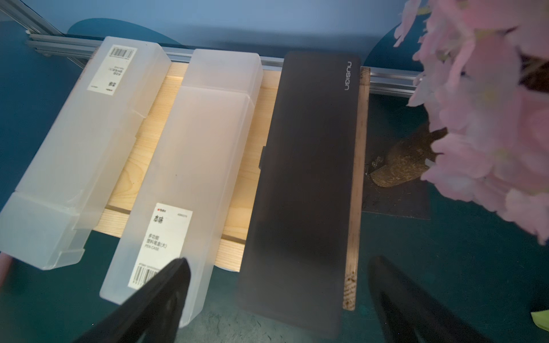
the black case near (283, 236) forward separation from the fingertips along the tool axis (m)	0.05
